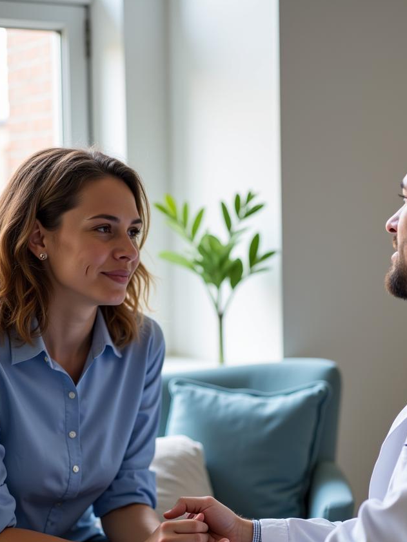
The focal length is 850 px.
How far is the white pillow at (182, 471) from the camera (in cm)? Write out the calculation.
Opposite edges: (162, 436), (162, 517)
True size ≈ 21.8 cm
Size in pixels = 517 − 436 = 81 px
Depth = focal length × true size / size in pixels = 850 × 21.8 / 81 = 228.8 cm
